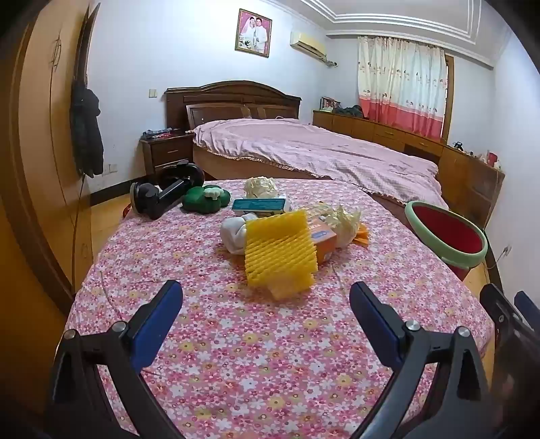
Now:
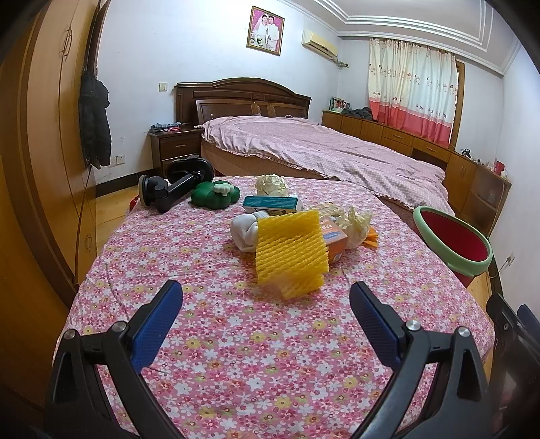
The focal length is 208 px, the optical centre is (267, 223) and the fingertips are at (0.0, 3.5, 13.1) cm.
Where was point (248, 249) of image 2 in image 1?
[238, 251]
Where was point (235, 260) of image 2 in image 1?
[226, 263]
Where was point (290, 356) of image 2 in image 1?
[282, 356]
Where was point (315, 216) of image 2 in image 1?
[303, 216]
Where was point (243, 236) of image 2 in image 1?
[233, 239]
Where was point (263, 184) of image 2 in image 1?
[252, 186]
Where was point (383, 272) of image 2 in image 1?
[375, 269]
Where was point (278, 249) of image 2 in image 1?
[267, 250]
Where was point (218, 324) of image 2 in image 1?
[210, 327]
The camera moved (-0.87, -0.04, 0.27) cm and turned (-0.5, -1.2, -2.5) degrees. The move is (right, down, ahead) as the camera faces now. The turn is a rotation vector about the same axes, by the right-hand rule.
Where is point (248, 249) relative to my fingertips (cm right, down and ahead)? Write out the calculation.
Same point in image 1: (238, 251)
Lens distortion: small
With the camera's turn undone = (238, 251) rotated by (0.5, 1.2, 2.5) degrees = (241, 248)
Disparity in x = 241 - 248 = -7 px, too small to triangulate
Depth ~ 26.2 cm
Right of the camera = (x - centre x) * depth / focal length = (248 - 267) * 26.2 / 208 = -2.4 cm
Down from the camera = (y - centre y) * depth / focal length = (249 - 223) * 26.2 / 208 = 3.3 cm
Offset = (right, down, depth) - fingertips = (-2.4, 3.3, 26.2) - (0.0, 3.5, 13.1) = (-2.4, -0.2, 13.1) cm
If I closed now, would that point be between the fingertips? no
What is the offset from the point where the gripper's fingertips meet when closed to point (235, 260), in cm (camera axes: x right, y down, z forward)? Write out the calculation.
Same point in image 1: (226, 263)
Lens distortion: small
With the camera's turn undone = (226, 263) rotated by (0.5, 1.2, 2.5) degrees = (229, 259)
Disparity in x = 229 - 235 = -6 px, too small to triangulate
Depth ~ 26.1 cm
Right of the camera = (x - centre x) * depth / focal length = (235 - 267) * 26.1 / 208 = -4.0 cm
Down from the camera = (y - centre y) * depth / focal length = (260 - 223) * 26.1 / 208 = 4.6 cm
Offset = (right, down, depth) - fingertips = (-4.0, 4.6, 26.1) - (0.0, 3.5, 13.1) = (-4.0, 1.1, 13.0) cm
If I closed now, would that point be between the fingertips? no
